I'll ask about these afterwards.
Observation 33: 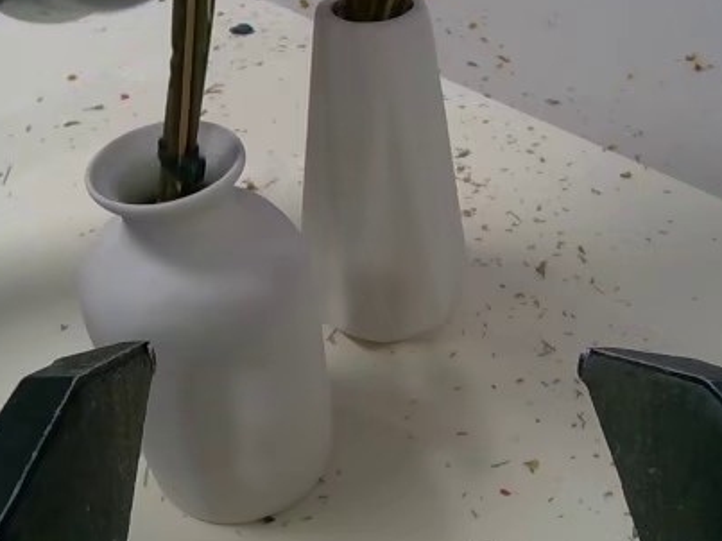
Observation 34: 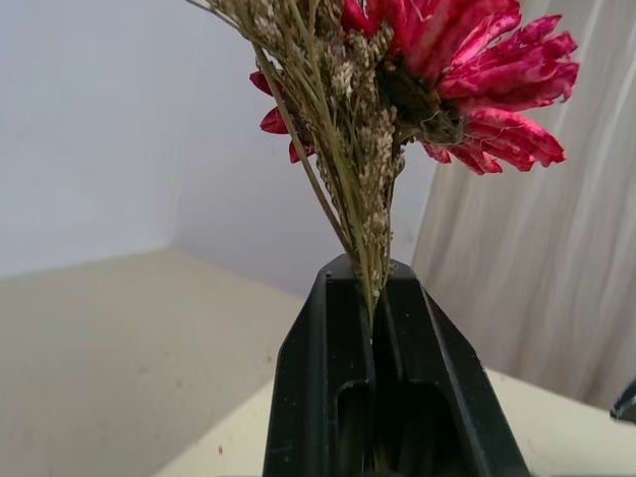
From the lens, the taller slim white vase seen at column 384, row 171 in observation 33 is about 273 mm away.
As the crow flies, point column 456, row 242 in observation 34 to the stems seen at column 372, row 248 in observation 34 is 912 mm.
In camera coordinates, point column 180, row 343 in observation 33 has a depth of 198 mm.
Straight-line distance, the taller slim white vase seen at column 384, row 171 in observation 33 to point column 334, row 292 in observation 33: 68 mm.
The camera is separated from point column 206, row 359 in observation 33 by 203 mm.
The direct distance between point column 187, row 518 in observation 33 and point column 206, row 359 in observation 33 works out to 94 mm.
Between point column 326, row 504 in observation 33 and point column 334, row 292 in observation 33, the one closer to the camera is point column 326, row 504 in observation 33.
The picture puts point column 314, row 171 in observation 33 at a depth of 290 mm.
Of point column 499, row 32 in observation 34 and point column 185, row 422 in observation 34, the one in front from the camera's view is point column 499, row 32 in observation 34.
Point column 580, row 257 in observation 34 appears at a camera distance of 833 mm.
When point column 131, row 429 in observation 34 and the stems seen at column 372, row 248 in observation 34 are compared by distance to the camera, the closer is the stems seen at column 372, row 248 in observation 34.
